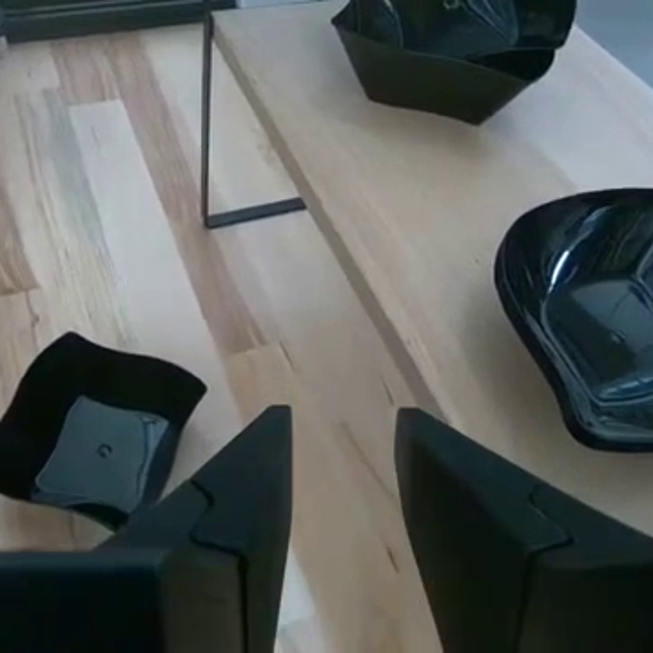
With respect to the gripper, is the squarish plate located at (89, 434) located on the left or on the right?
Left.
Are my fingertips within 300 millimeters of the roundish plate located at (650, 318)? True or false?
True.
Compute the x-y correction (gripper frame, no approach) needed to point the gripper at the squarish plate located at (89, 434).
Left by 114 millimeters, then down by 107 millimeters.
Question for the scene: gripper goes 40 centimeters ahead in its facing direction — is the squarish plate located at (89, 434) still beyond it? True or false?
False.
